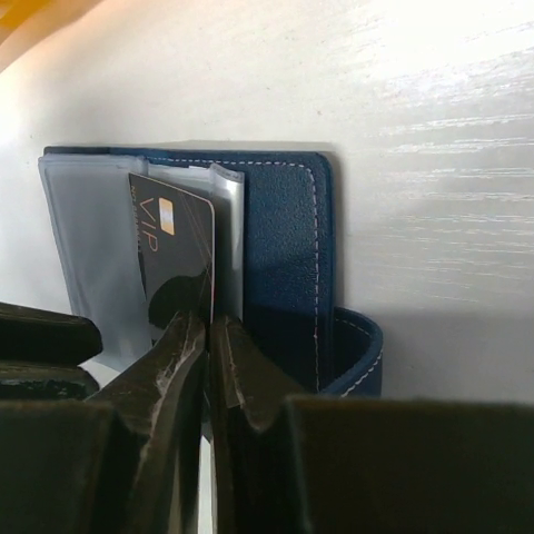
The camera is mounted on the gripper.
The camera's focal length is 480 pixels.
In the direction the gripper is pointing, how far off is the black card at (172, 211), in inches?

1.4 inches.

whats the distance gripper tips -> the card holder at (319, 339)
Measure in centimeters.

3.5 centimeters.

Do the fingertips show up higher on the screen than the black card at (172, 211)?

No.

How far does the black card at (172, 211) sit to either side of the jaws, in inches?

Left 0.5 inches.

